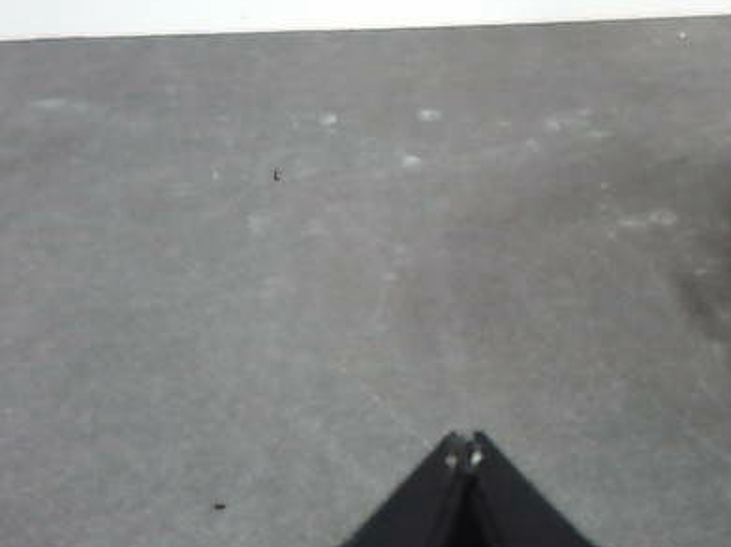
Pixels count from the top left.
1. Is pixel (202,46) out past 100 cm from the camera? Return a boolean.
False
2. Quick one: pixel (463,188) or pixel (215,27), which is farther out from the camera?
Pixel (215,27).
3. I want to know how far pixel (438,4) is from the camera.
73.1 cm.
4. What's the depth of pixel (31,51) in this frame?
70.8 cm.
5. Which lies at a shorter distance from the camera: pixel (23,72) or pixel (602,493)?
Pixel (602,493).
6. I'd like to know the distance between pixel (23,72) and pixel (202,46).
13.0 cm.
